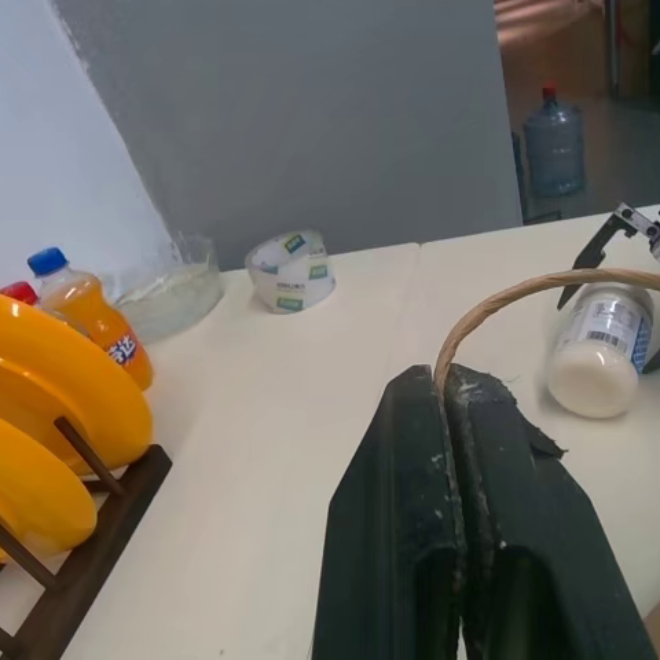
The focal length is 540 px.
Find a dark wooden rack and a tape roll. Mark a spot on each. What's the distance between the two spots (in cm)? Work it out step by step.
Dark wooden rack: at (54, 619), depth ≈ 31.9 cm
Tape roll: at (289, 267), depth ≈ 56.8 cm
Gap in the image plane ≈ 25.9 cm
Depth gap = 56.8 - 31.9 = 24.9 cm
Total distance = √(gap in the image plane² + depth gap²) = √(25.9² + 24.9²) = 35.9 cm
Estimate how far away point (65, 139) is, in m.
0.641
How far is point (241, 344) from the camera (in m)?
0.568
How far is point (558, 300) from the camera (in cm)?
48.3
